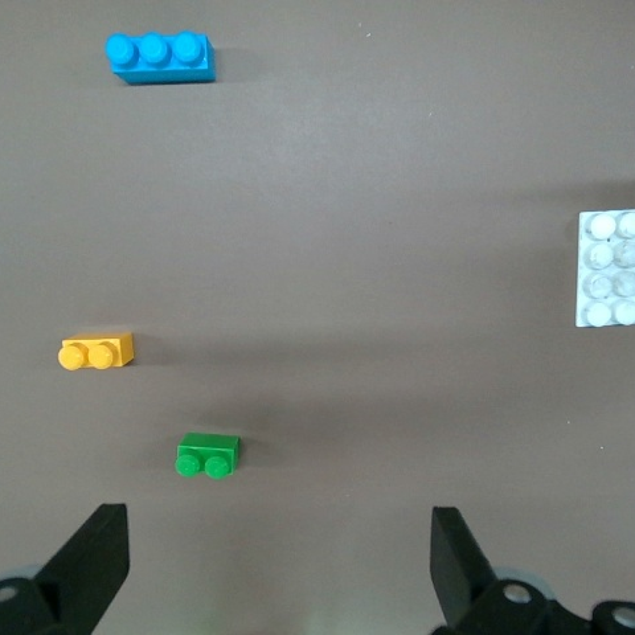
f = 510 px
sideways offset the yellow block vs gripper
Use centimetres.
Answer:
21.4 centimetres to the left
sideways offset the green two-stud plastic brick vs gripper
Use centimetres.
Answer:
10.4 centimetres to the left
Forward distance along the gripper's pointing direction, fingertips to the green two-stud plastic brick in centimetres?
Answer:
39.3 centimetres
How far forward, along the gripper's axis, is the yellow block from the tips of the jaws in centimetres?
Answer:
37.2 centimetres
